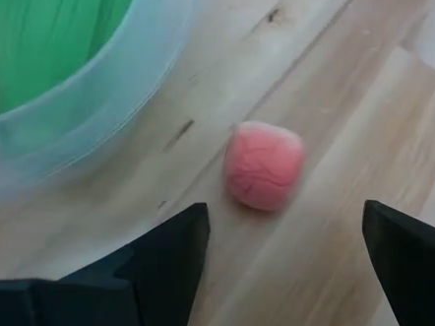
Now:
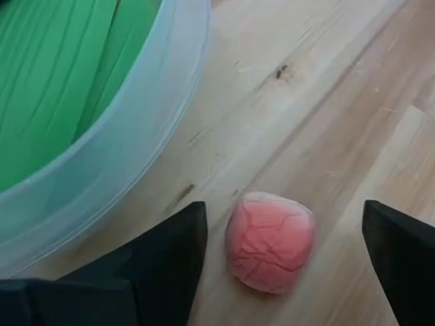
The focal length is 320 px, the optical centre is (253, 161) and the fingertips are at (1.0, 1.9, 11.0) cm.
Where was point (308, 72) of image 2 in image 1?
[300, 15]
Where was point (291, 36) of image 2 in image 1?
out of view
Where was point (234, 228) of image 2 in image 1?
[232, 151]
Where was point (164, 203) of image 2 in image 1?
[167, 137]
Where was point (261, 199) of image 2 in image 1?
[255, 128]
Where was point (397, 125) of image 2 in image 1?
[384, 65]
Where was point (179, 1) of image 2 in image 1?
out of view
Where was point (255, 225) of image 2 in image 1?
[251, 148]
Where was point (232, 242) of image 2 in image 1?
[231, 164]
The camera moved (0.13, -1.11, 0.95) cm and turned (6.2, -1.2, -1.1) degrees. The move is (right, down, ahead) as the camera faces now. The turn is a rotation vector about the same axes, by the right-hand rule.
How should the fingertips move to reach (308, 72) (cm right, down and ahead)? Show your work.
In image 1: (300, 15)
Lens distortion: small, but the parallax is too slight for a reliable depth
Estimated depth ≈ 14.5 cm
Right of the camera = (x − centre x) × depth ÷ focal length = (308 − 253) × 14.5 ÷ 320 = 2.5 cm
Down from the camera = (y − centre y) × depth ÷ focal length = (72 − 161) × 14.5 ÷ 320 = -4.0 cm
Offset = (right, down, depth) − fingertips = (2.5, -4.0, 14.5) − (1.0, 1.9, 11.0) = (1.5, -5.9, 3.5) cm
Between the fingers? no
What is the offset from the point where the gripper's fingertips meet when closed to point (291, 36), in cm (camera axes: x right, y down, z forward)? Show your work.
In image 1: out of view, so can't triangulate
Estimated depth ≈ 15.5 cm
Right of the camera = (x − centre x) × depth ÷ focal length = (291 − 253) × 15.5 ÷ 320 = 1.8 cm
Down from the camera = (y − centre y) × depth ÷ focal length = (36 − 161) × 15.5 ÷ 320 = -6.1 cm
Offset = (right, down, depth) − fingertips = (1.8, -6.1, 15.5) − (1.0, 1.9, 11.0) = (0.8, -8.0, 4.5) cm
Between the fingers? no
